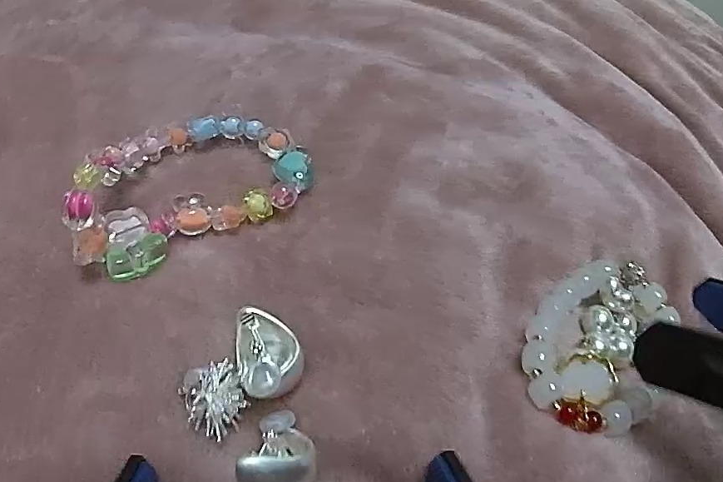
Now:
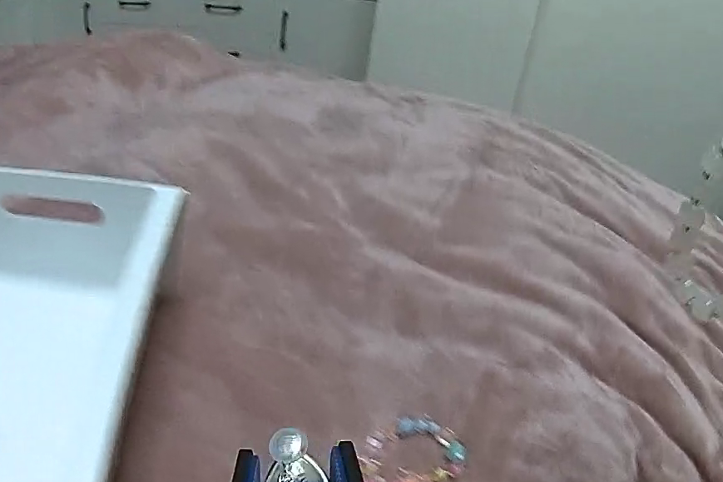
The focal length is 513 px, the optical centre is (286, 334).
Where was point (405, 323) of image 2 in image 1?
[248, 19]
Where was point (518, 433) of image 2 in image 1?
[424, 149]
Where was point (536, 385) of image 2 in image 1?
[462, 91]
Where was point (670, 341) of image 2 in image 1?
[682, 101]
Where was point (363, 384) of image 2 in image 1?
[149, 78]
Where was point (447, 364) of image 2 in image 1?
[303, 56]
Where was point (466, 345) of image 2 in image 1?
[343, 40]
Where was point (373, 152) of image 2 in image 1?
out of view
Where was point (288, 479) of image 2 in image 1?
moved
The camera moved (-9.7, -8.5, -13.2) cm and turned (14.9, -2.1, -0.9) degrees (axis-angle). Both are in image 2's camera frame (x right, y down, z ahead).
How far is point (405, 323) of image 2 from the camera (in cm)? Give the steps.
In image 1: (248, 19)
Lens distortion: too large to triangulate
Depth ≈ 37.5 cm
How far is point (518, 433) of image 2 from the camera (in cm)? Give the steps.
In image 1: (424, 149)
Lens distortion: too large to triangulate
Depth ≈ 31.3 cm
